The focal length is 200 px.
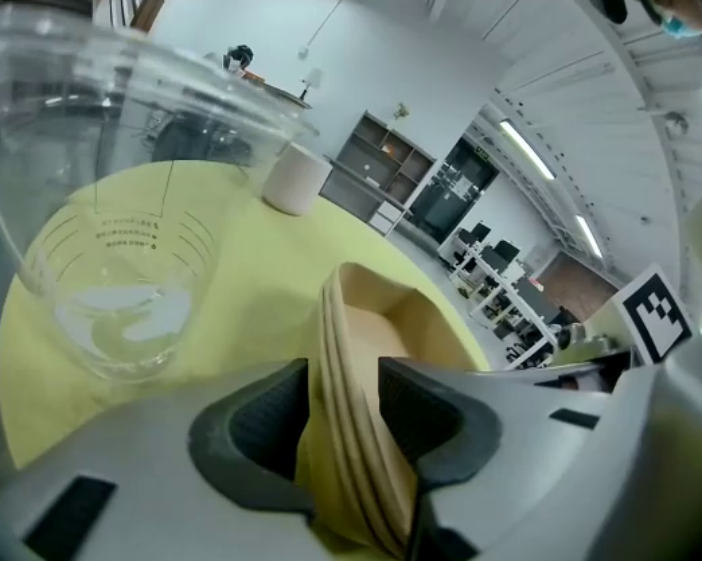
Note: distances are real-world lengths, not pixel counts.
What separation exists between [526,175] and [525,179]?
0.21 m

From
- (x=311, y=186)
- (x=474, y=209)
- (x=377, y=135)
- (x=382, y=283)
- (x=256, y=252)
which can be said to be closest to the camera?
(x=382, y=283)

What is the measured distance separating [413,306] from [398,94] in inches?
91.45

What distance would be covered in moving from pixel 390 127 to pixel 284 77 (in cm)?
129.8

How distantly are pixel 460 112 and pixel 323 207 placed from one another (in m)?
2.22

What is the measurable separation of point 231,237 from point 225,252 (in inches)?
1.02

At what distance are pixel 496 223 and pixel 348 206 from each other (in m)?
3.65

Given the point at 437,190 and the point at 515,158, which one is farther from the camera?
the point at 437,190

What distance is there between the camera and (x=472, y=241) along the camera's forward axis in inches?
146.93

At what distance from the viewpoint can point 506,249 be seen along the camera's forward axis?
2.87 m

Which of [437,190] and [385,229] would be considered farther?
[437,190]

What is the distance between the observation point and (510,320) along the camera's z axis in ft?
12.24

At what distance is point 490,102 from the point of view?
1.85 metres

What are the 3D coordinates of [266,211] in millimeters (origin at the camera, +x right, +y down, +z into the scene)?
(-116, -93, 255)

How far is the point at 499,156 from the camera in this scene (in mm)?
2937

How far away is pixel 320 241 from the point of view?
0.933 feet

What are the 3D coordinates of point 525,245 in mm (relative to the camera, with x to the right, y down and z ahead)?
(4120, -742, 3917)

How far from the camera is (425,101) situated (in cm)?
150.9

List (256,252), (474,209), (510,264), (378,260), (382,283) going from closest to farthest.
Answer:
(382,283)
(256,252)
(378,260)
(510,264)
(474,209)

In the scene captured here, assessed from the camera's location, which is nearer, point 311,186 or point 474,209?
point 311,186

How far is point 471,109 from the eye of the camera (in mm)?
1481

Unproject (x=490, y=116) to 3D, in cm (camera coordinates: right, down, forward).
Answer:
(217.1, -245.6, 217.8)

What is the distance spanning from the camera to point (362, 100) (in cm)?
157.3
